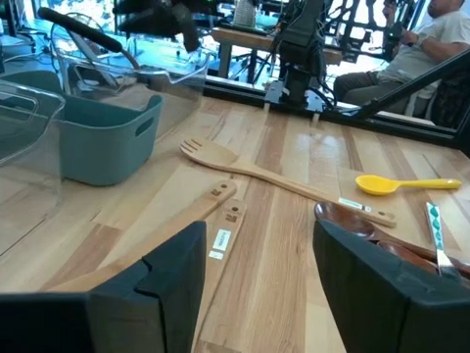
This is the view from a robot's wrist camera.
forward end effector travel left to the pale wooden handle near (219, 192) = 10.0 inches
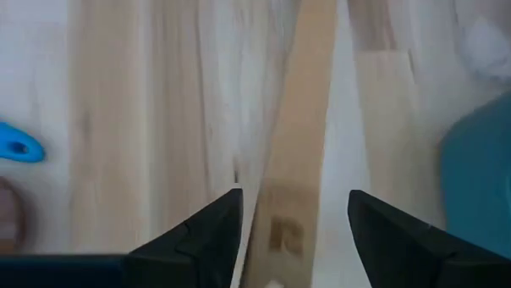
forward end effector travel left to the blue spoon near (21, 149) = 1.7 inches
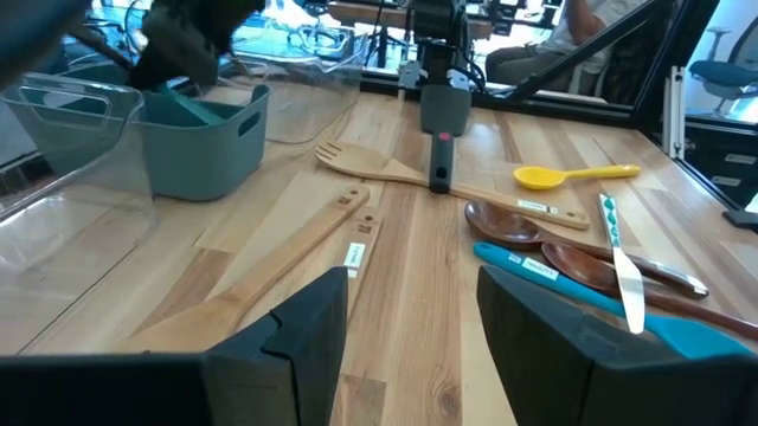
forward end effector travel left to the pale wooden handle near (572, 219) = 10.6 inches
